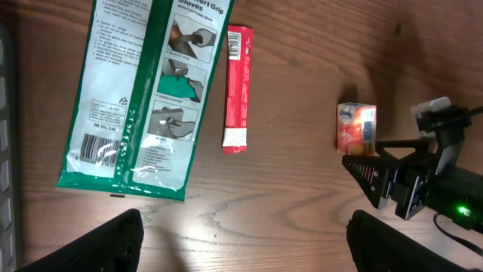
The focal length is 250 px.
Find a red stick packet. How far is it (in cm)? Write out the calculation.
Pixel: (240, 32)
Opposite edges: (235, 152), (240, 25)
Span in pixels = √((240 - 235)² + (152 - 25)²) = 127 px
Physical span ≈ 15.7 cm
Distance = focal length · physical span / span in pixels = 250 · 15.7 / 127 = 30.9 cm
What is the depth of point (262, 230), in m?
0.369
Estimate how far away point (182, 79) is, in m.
0.275
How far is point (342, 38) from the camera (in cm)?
34.2
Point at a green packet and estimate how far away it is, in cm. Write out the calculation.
Pixel: (155, 38)
Opposite edges: (80, 80), (205, 105)
Span in pixels = √((205 - 80)² + (105 - 80)²) = 127 px
Physical span ≈ 13.3 cm
Distance = focal length · physical span / span in pixels = 250 · 13.3 / 127 = 26.2 cm
